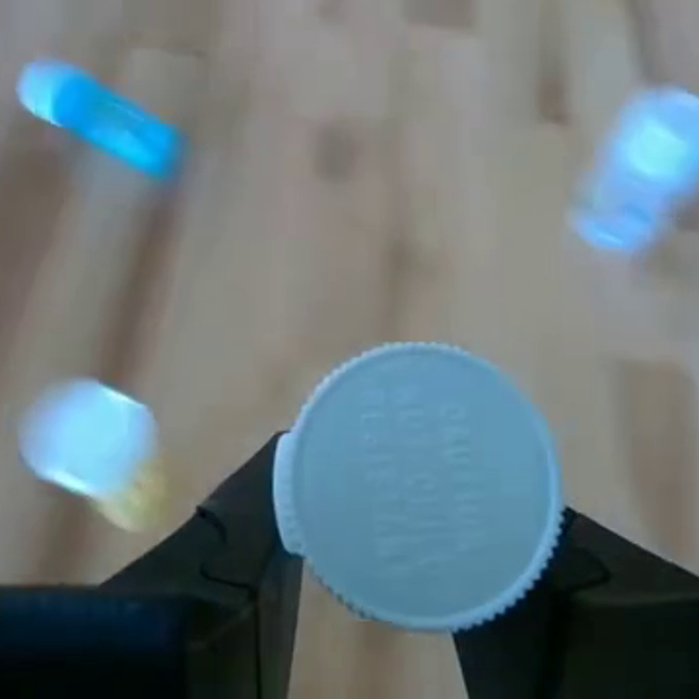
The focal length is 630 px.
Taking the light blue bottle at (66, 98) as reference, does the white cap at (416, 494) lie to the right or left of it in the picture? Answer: right
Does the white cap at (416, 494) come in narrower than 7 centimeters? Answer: yes
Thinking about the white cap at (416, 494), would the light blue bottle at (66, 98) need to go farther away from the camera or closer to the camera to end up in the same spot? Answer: closer
